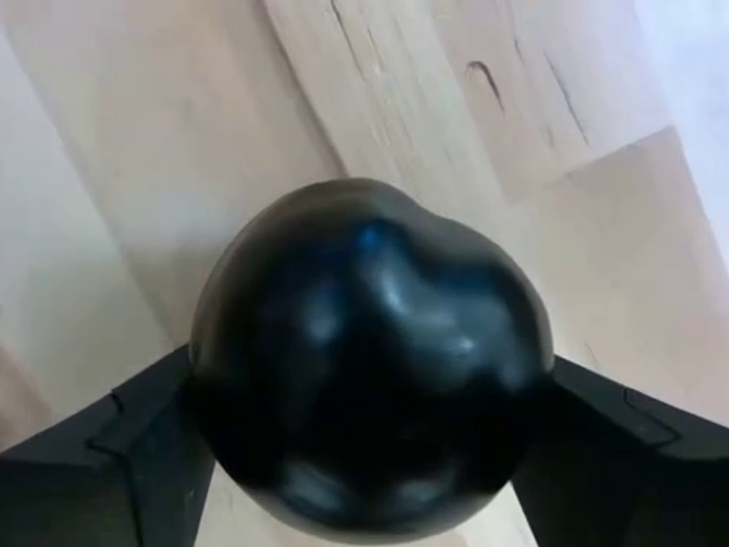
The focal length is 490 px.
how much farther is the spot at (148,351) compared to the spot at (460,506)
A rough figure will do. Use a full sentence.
Along the viewing axis, the spot at (148,351) lies beyond the spot at (460,506) by 4cm.
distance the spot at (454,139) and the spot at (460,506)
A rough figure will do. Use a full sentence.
In the real scene, the spot at (454,139) and the spot at (460,506) are separated by 8cm, point to point.
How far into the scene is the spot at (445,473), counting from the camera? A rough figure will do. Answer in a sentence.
The distance between the camera and the spot at (445,473) comes out to 7cm.
